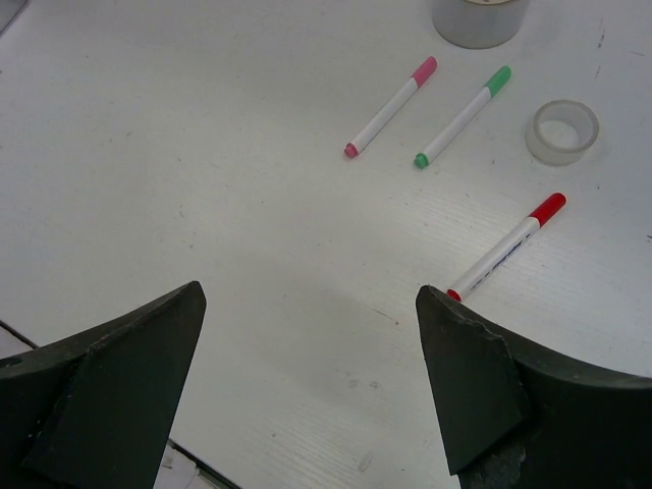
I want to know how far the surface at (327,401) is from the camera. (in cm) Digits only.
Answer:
29.1
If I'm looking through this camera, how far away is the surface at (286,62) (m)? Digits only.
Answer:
0.394
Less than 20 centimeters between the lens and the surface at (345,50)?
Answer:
nope
